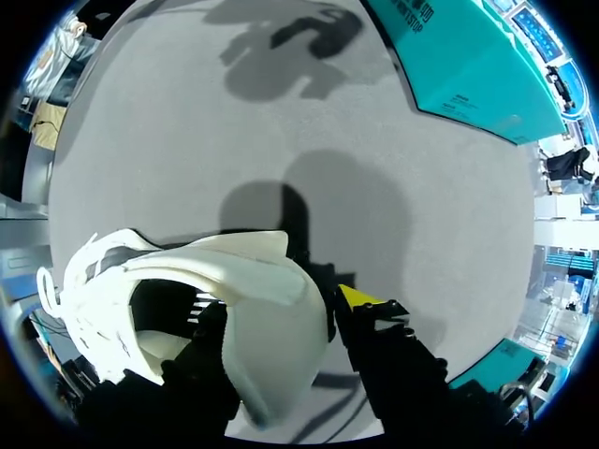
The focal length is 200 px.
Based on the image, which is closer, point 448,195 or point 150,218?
point 150,218

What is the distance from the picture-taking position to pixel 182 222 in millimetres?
149

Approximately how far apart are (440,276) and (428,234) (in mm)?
52

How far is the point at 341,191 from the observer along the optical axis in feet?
0.524

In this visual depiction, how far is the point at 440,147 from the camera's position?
6.66 inches

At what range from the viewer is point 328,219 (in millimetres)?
159

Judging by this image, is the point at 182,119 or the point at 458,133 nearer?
the point at 182,119

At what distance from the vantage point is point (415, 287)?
16.5cm

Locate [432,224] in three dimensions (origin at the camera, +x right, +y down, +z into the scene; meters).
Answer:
(0.127, 0.008, 0.167)

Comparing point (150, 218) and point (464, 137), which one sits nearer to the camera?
point (150, 218)

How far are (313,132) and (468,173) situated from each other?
19.0 cm

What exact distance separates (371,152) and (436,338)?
0.755 ft

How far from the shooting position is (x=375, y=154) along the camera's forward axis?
0.163 metres

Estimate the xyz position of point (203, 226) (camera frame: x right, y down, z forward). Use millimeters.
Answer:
(-84, 9, 151)

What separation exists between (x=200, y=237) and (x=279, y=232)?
6.8cm

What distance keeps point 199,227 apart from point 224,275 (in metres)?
0.093

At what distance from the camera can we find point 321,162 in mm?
159

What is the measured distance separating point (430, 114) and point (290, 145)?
0.540 ft

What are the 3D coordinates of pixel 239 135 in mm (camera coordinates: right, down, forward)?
(-55, -69, 154)

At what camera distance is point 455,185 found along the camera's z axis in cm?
17.0

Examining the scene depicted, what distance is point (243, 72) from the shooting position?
0.154 meters
